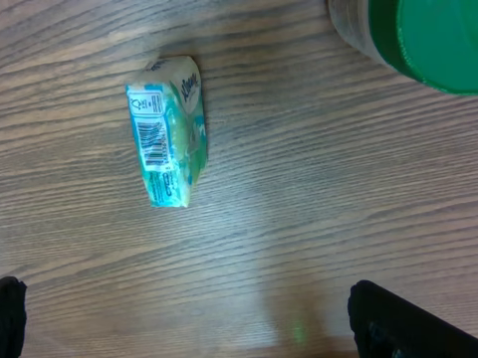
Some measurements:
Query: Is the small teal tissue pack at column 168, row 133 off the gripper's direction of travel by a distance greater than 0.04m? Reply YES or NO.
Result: NO
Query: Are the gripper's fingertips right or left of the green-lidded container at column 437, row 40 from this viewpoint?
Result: left
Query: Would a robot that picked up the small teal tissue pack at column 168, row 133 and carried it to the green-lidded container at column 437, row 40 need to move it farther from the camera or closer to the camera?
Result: closer
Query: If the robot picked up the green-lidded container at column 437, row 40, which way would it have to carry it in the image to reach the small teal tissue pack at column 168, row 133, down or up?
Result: down
